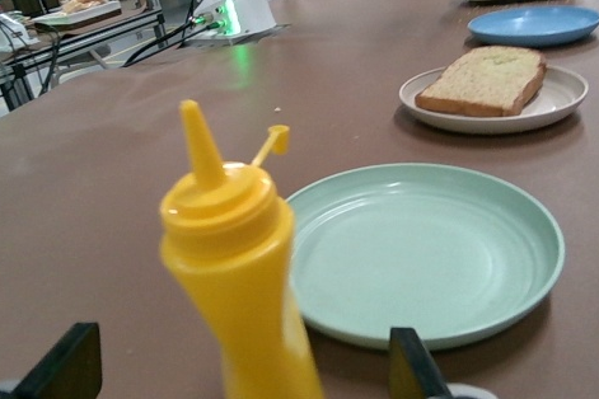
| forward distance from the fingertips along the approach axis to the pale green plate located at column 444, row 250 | 17.4 centimetres |
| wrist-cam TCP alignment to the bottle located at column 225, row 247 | left: 0.6 centimetres / up: 3.4 centimetres |
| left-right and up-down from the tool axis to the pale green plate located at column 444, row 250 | right: 12.5 centimetres / down: 2.6 centimetres |
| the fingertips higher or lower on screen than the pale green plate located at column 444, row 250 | lower |
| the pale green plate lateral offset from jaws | right: 12.5 centimetres |
